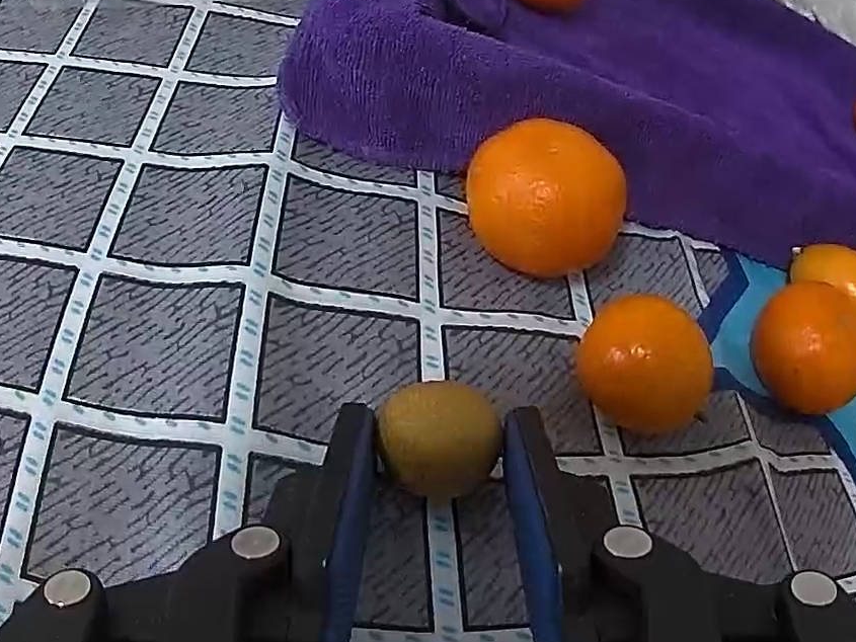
(1) Can you tell me which is farther away, the purple towel at (x=720, y=95) or the large orange at (x=546, y=191)?
Solution: The purple towel.
(2) Estimate how far from the lens the smaller orange at (x=641, y=351) is. Answer in centimetres. No need to be exact. Spell it out.
Solution: Thirteen centimetres.
(3) Tell me if the large orange at (x=546, y=191) would slide into a 1.7 centimetres opening without touching the sides.
Solution: No.
(4) Looking at this photo, what's the depth of the yellow-green fruit at (x=439, y=429), in centimetres? No need to be exact. Spell it out.
Solution: Eleven centimetres.
